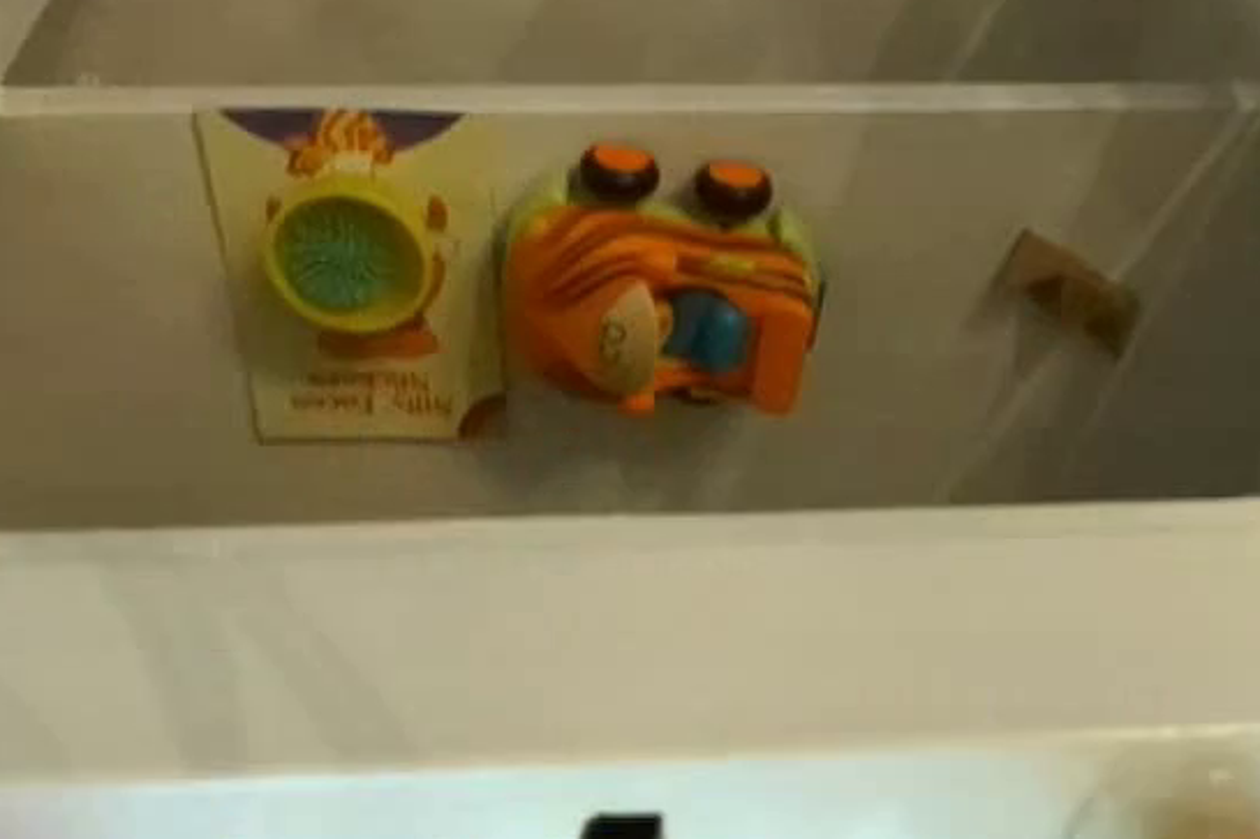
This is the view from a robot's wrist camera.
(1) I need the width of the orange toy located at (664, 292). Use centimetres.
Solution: 8.1 centimetres
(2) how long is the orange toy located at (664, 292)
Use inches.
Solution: 4.8 inches
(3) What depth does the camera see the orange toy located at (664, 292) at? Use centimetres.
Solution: 63.2 centimetres
